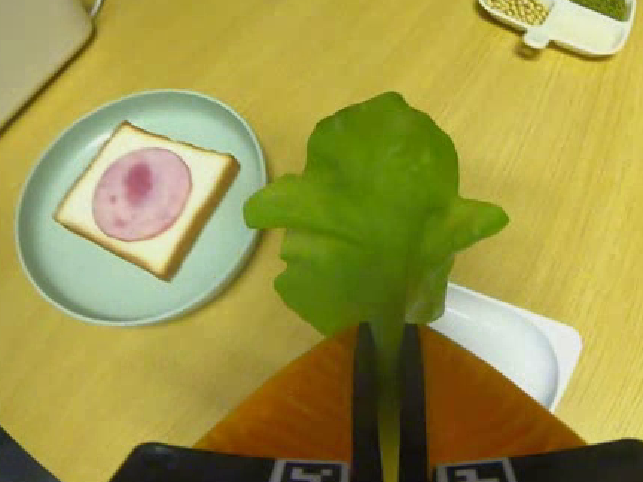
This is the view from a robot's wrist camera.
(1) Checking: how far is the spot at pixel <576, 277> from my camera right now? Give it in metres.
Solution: 0.288 m
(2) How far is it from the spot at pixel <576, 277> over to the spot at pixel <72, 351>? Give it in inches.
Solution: 14.0 in
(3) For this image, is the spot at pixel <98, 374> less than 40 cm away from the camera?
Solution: yes
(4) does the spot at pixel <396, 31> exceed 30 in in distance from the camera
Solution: no
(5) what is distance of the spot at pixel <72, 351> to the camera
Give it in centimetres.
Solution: 32.1 cm
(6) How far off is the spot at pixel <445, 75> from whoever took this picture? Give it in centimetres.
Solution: 38.7 cm
